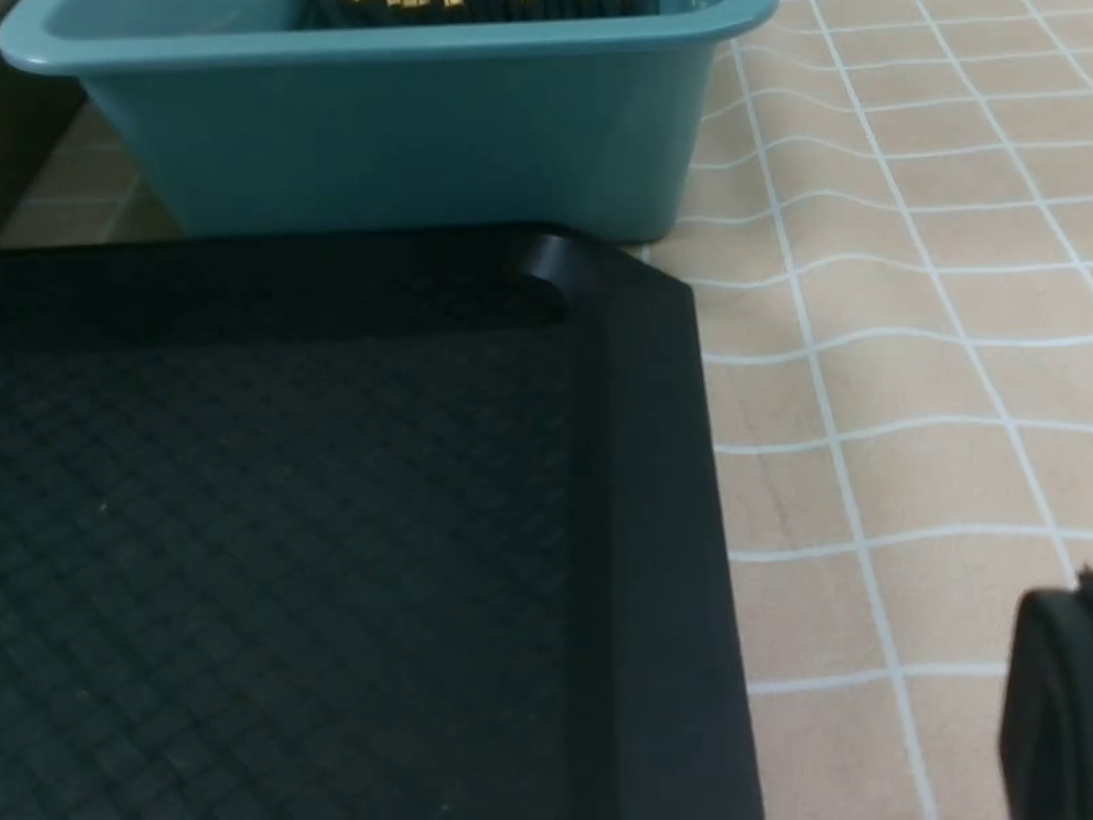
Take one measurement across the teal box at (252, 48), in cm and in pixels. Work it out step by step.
True size ≈ 20.1 cm
Endpoints: (0, 48), (714, 48)
Apparent size = 714 − 0 = 714 px
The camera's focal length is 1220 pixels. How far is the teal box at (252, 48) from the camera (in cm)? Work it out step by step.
Depth = focal length × true size ÷ apparent size = 1220 × 20.1 ÷ 714 = 34.3 cm
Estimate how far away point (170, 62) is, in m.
0.339
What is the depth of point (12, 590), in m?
0.299
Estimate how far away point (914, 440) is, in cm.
32.6
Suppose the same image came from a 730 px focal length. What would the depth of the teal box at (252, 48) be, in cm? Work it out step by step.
Depth = focal length × true size ÷ apparent size = 730 × 20.1 ÷ 714 = 20.6 cm
